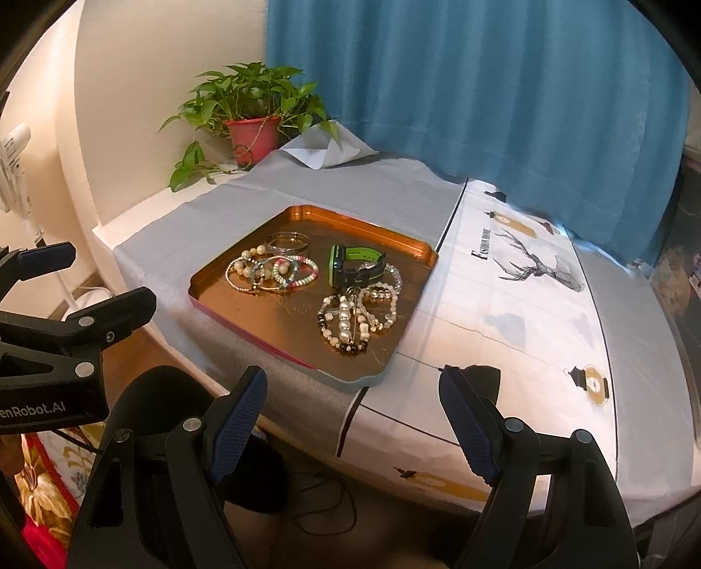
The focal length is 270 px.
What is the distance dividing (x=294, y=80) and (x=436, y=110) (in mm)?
414

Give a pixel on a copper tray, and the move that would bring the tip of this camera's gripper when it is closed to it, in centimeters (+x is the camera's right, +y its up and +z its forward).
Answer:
(368, 234), offset (2.4, 12.9, 27.2)

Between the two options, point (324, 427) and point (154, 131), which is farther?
point (154, 131)

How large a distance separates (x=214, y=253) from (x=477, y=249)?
407mm

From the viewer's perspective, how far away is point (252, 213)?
17.05 inches

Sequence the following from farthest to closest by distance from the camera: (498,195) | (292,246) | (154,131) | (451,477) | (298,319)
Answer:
1. (498,195)
2. (154,131)
3. (292,246)
4. (298,319)
5. (451,477)

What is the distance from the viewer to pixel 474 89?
447 millimetres

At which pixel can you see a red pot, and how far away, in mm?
[254, 136], 539 mm

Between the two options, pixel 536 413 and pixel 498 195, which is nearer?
pixel 536 413

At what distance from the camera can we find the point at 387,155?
2.370ft

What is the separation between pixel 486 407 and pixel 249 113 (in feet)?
2.366

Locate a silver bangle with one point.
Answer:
[287,242]

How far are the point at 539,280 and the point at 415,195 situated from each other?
0.311 m

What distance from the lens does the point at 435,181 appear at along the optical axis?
0.632 m

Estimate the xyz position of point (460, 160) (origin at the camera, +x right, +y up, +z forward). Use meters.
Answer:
(0.277, 0.347, 0.587)

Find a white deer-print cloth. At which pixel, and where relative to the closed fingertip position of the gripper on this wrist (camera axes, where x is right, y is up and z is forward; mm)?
(525, 298), offset (247, 33, 198)

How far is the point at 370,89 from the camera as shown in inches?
22.80

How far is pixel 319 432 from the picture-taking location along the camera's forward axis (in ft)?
0.827

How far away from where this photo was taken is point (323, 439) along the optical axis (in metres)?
0.263

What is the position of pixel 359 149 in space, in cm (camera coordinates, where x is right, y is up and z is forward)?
(2.2, 38.2, 63.1)

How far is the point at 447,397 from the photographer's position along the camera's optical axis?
0.099 meters

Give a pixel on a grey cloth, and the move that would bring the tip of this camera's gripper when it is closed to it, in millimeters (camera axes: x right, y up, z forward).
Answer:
(219, 210), offset (-248, 196, 313)
